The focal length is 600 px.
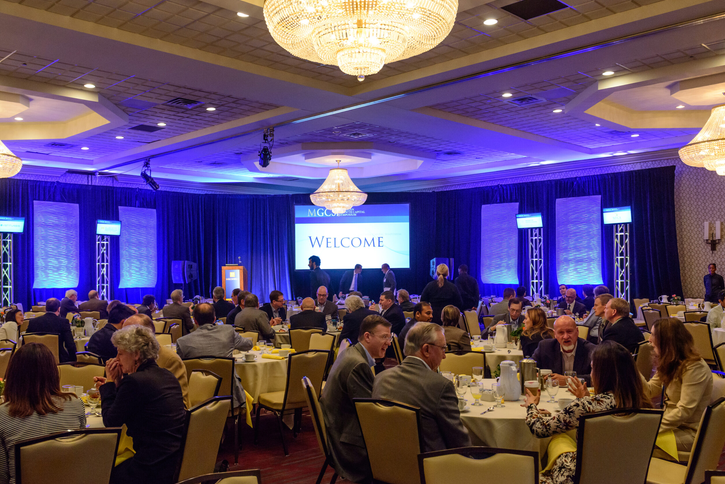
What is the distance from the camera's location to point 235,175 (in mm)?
16064

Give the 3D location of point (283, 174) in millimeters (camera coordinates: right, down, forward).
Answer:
(-2016, -1720, 15264)

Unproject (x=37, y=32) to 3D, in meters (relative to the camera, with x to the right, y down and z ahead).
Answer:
(-3.14, -2.03, 5.76)

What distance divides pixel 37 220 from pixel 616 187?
44.4 ft

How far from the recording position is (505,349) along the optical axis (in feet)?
20.8

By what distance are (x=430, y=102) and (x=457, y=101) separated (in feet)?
1.81

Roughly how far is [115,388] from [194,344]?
6.93 ft

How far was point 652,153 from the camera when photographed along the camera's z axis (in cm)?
1298

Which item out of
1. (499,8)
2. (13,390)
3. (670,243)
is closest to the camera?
(13,390)

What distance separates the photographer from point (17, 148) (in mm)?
11637

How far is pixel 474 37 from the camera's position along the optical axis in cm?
643

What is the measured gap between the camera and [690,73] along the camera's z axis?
745 centimetres

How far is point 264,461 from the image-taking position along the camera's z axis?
525 cm

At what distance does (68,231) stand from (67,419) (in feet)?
42.7

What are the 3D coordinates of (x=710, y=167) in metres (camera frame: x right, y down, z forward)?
(4.84, -1.04, 8.34)

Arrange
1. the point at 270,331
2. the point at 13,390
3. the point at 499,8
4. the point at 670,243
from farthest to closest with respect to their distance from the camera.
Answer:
the point at 670,243, the point at 270,331, the point at 499,8, the point at 13,390

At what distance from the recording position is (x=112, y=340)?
333cm

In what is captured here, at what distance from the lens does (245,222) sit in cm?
1808

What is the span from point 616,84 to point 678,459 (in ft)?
18.2

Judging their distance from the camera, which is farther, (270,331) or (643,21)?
(270,331)

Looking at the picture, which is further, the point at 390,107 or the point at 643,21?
the point at 390,107

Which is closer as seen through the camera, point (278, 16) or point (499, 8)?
point (278, 16)

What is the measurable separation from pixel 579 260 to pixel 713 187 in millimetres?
3202
